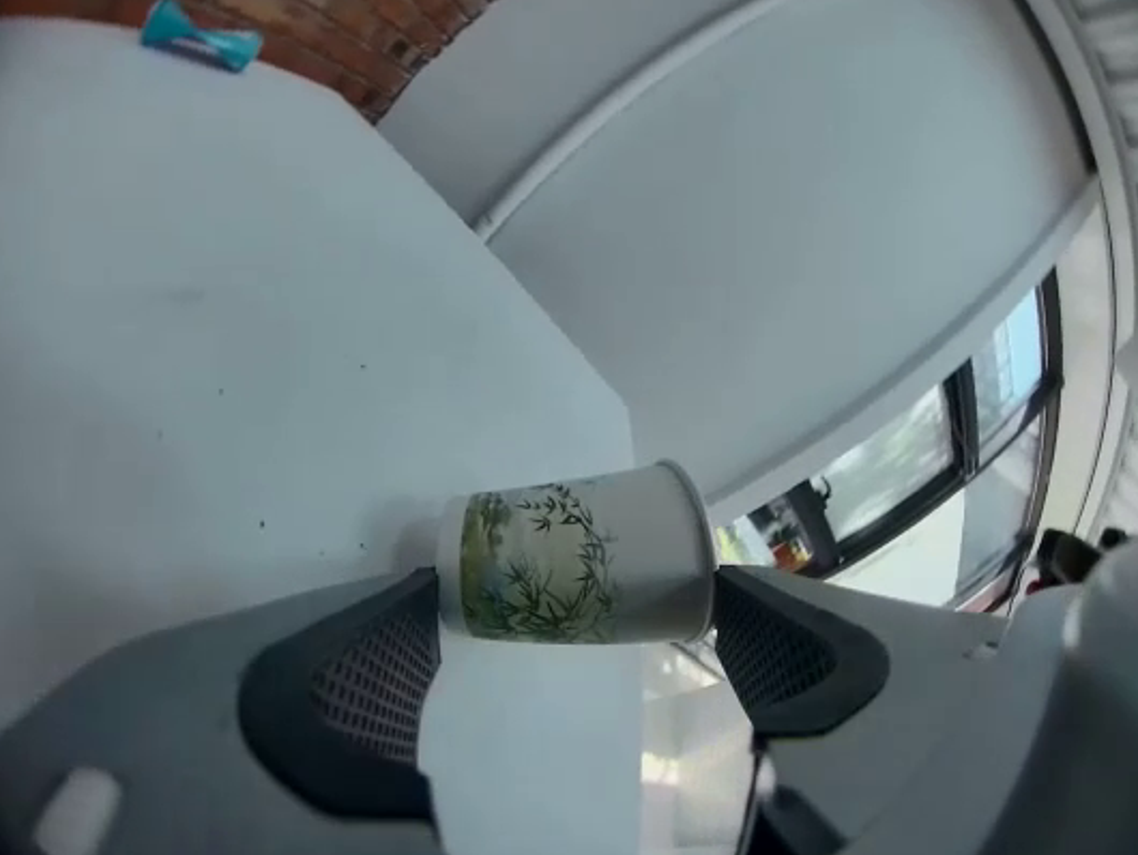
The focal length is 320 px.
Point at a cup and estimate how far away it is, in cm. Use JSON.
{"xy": [580, 563], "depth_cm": 6.6}
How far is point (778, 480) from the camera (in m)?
0.78
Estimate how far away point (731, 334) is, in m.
0.67
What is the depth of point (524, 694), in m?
0.12
